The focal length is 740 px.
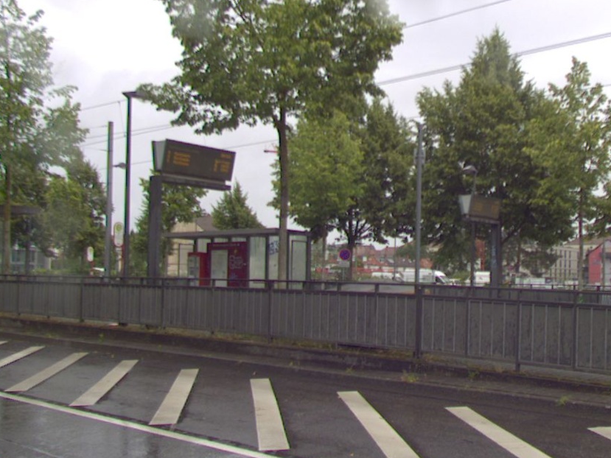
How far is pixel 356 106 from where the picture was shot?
40.5 feet

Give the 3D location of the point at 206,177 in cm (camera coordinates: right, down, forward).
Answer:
(-190, -98, 1469)

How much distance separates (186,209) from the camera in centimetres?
3309

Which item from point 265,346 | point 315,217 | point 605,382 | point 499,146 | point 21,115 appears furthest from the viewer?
point 499,146

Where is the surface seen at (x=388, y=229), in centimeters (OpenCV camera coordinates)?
(448, 1, 3878)

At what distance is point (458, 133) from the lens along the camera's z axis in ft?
110

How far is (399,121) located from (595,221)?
575 inches

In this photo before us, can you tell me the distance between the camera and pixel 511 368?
334 inches

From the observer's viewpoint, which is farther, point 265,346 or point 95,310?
point 95,310

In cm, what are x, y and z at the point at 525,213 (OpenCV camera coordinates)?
(1041, -72, 3408)

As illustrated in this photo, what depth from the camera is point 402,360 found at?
30.6 ft

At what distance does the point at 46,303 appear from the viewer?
53.6 ft

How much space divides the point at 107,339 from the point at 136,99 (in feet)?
15.0

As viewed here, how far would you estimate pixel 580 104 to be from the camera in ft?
65.8

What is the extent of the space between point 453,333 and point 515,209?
27.6 metres

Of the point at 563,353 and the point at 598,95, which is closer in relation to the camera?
the point at 563,353

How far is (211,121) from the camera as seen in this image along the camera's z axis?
42.7 feet

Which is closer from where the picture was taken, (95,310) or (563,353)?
(563,353)

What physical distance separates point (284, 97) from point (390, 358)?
13.2ft

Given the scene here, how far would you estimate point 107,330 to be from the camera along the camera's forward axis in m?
14.4

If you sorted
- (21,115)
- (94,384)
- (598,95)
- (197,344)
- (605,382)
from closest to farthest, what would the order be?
(605,382) → (94,384) → (197,344) → (21,115) → (598,95)

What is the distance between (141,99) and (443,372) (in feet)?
29.2

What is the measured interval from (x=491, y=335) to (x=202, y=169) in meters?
7.74
